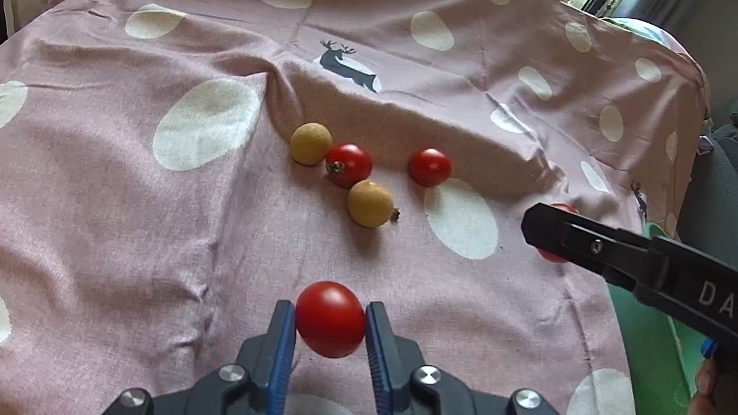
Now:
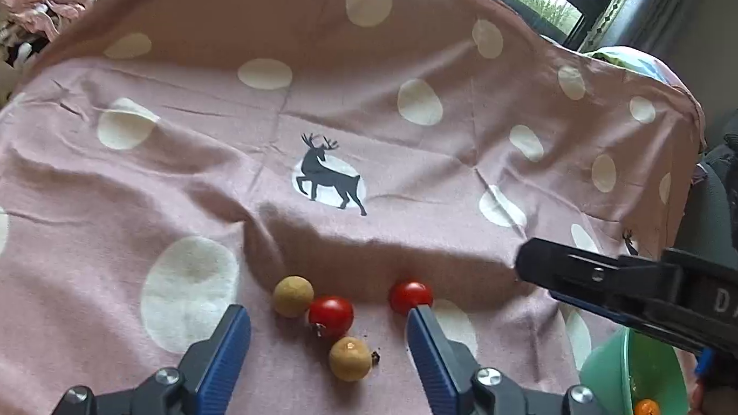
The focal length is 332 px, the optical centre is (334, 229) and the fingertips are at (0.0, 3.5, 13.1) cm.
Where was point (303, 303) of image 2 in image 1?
[321, 148]
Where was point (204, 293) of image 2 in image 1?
[222, 121]
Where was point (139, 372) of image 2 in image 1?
[140, 190]
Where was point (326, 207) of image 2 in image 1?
[345, 80]
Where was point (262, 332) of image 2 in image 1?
[276, 173]
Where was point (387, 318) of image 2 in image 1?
[406, 185]
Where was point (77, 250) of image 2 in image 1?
[94, 105]
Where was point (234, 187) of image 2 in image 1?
[259, 52]
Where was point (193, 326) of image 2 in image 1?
[207, 145]
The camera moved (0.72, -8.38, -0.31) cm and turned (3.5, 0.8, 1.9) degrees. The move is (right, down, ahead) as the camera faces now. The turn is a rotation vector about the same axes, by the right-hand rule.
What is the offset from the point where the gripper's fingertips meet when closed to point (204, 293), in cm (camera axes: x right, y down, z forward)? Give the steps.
Match in image 1: (222, 121)
Lens distortion: too large to triangulate
Depth ~ 17.5 cm
Right of the camera ~ -7.3 cm
Down from the camera ~ 3.6 cm
Offset = (right, down, depth) - fingertips = (-7.3, 3.6, 17.5) - (0.0, 3.5, 13.1) = (-7.3, 0.1, 4.4) cm
Is that point where the fingertips would close? no
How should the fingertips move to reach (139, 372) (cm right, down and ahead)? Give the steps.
Match in image 1: (140, 190)
Lens distortion: too large to triangulate
Depth ~ 14.5 cm
Right of the camera ~ -10.5 cm
Down from the camera ~ 7.8 cm
Offset = (right, down, depth) - fingertips = (-10.5, 7.8, 14.5) - (0.0, 3.5, 13.1) = (-10.5, 4.3, 1.4) cm
Is that point where the fingertips would close? no
